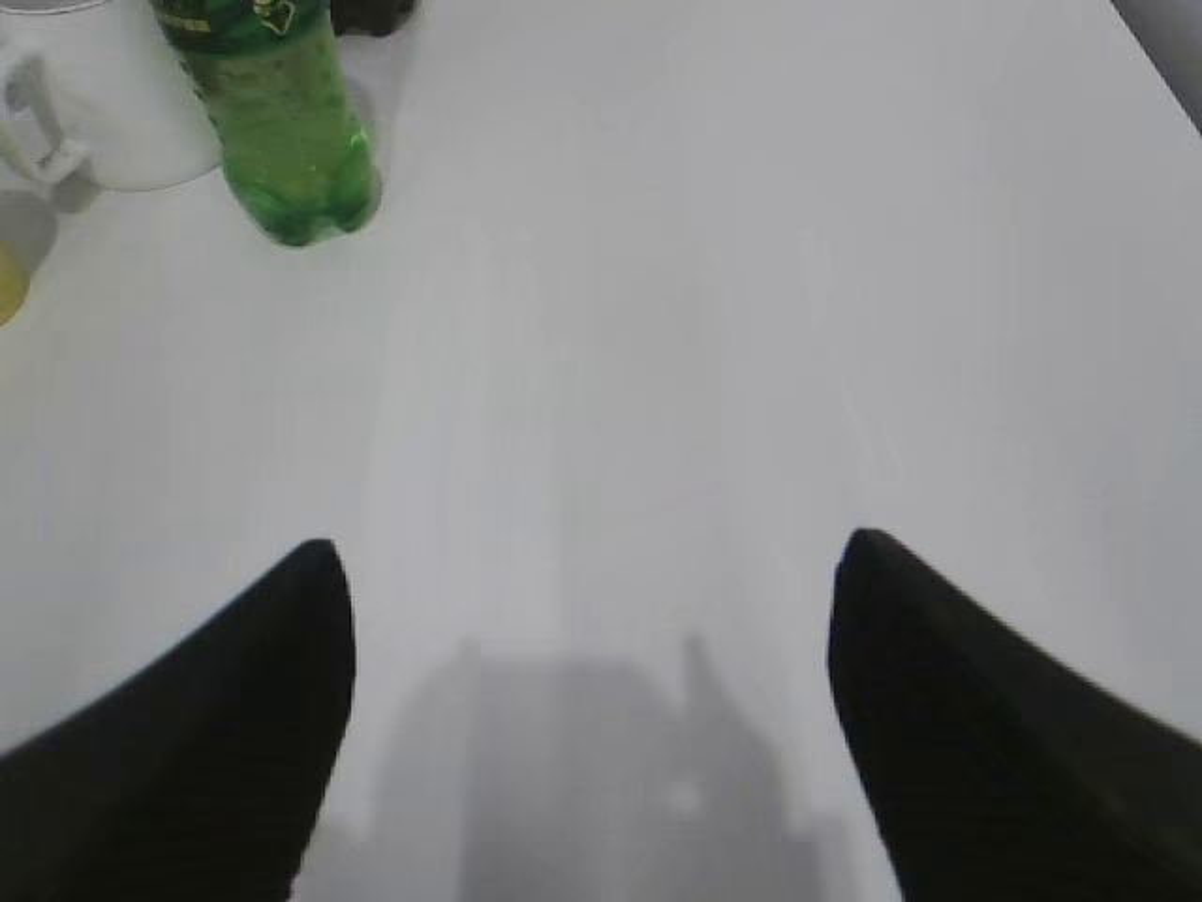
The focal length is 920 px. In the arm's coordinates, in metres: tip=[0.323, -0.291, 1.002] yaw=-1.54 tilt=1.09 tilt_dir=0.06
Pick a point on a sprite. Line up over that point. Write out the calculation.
Sprite: pixel (273, 113)
Going straight down, the gripper lands at: (628, 886)
Gap right in the picture ≈ -0.114 m
Gap up in the picture ≈ 0.232 m
Picture right, in the arm's axes = (cos(yaw), sin(yaw)) = (cos(-1.54), sin(-1.54)) = (0.031, -1.000)
Picture up, in the arm's axes = (-sin(yaw), cos(yaw)) = (1.000, 0.031)
Move = gap right × picture right + gap up × picture up = -0.114 × (0.031, -1.000) + 0.232 × (1.000, 0.031) = (0.228, 0.121) m
New position = tip + move = (0.323, -0.291) + (0.228, 0.121) = (0.551, -0.170) m
Distance to move = √(0.228² + 0.121²) = 0.258 m
Lined up before the move (within 0.02 m)? 0.258 ≥ 0.02, so no
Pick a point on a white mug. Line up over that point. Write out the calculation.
White mug: pixel (85, 104)
Going straight down, the gripper lands at: (628, 886)
Gap right in the picture ≈ -0.197 m
Gap up in the picture ≈ 0.263 m
Picture right, in the arm's axes = (cos(yaw), sin(yaw)) = (cos(-1.54), sin(-1.54)) = (0.031, -1.000)
Picture up, in the arm's axes = (-sin(yaw), cos(yaw)) = (1.000, 0.031)
Move = gap right × picture right + gap up × picture up = -0.197 × (0.031, -1.000) + 0.263 × (1.000, 0.031) = (0.257, 0.205) m
New position = tip + move = (0.323, -0.291) + (0.257, 0.205) = (0.580, -0.086) m
Distance to move = √(0.257² + 0.205²) = 0.329 m
Lined up before the move (within 0.02 m)? 0.329 ≥ 0.02, so no
